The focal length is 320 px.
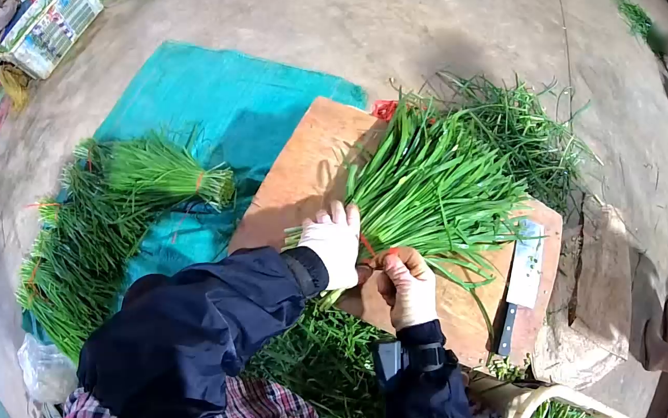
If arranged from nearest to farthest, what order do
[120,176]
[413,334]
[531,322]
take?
[413,334]
[531,322]
[120,176]

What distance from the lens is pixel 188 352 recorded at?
190 millimetres

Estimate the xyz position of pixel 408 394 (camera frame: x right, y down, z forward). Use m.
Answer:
(0.089, 0.214, 0.318)

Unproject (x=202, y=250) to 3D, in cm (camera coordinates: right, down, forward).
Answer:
(-35.9, 11.0, 81.3)

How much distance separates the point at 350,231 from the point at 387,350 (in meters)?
0.177

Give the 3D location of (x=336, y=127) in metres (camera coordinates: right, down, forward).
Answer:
(0.005, -0.161, 0.615)

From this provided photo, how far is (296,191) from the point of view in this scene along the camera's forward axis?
571 millimetres

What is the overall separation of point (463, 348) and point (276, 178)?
0.455 m

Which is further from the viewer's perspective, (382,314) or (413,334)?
(382,314)

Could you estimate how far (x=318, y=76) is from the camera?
3.316 feet

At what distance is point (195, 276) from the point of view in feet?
0.887

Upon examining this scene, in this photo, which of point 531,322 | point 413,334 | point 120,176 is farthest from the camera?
point 120,176

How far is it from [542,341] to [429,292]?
0.653 metres

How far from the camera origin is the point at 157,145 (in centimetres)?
87.7

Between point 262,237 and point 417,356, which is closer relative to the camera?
point 417,356

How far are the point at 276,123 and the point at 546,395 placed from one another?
969 millimetres

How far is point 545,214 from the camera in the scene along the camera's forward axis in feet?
1.865

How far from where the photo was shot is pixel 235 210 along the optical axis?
839mm

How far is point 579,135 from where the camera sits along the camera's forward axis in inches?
38.73

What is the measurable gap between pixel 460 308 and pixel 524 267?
0.159 metres

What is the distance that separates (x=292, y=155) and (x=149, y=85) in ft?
2.731

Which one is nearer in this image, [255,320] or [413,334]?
[255,320]

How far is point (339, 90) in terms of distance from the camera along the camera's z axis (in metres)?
0.982
